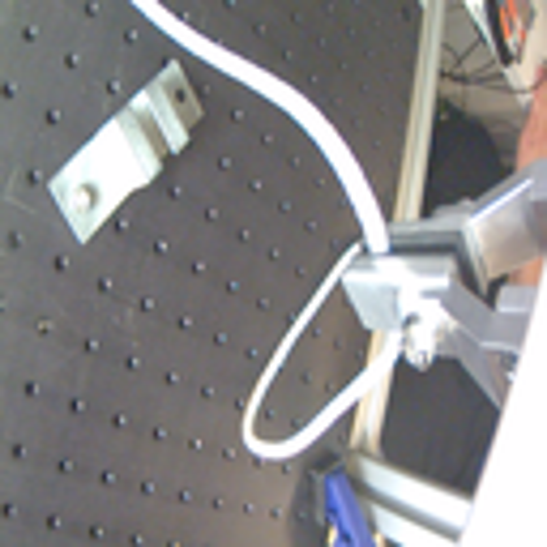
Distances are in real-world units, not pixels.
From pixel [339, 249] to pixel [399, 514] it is one hundred fifty-seven millimetres.
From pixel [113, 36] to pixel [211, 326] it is one hundred thirty-two millimetres.
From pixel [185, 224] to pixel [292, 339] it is ninety-four millimetres.
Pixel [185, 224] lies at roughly two hundred forty-three millimetres from the camera.
